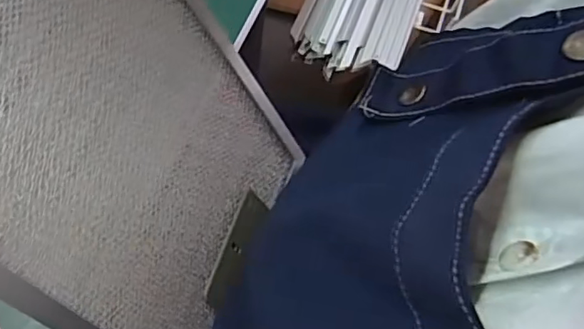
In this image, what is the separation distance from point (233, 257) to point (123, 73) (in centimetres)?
16.1

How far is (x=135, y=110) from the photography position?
0.301 m

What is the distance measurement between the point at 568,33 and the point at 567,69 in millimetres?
16

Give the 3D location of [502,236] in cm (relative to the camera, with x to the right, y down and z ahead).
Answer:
(7.3, 2.5, 22.7)

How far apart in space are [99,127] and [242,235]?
15.5 cm

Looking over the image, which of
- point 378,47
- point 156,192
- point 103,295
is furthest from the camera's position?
point 378,47

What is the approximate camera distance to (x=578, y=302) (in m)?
0.186

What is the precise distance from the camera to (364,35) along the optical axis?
0.703 m

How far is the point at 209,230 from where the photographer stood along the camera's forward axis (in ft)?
1.236

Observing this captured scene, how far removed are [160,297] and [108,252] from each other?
5.8 cm

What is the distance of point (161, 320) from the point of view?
0.334 m

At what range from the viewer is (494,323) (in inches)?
7.85

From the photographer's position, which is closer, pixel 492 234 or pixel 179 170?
pixel 492 234

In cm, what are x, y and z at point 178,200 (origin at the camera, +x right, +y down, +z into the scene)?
(-7.2, 2.2, 34.4)

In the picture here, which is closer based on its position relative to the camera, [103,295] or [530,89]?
[530,89]

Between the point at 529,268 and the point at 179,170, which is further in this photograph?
the point at 179,170

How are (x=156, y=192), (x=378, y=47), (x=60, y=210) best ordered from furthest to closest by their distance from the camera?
(x=378, y=47)
(x=156, y=192)
(x=60, y=210)

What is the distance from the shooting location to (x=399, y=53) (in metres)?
0.713

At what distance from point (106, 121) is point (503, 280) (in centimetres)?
19.0

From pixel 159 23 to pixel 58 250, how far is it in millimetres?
143

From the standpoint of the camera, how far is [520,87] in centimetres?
24.3

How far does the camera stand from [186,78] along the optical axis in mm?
346

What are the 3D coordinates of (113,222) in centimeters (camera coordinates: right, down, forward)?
(-9.6, 3.1, 28.8)
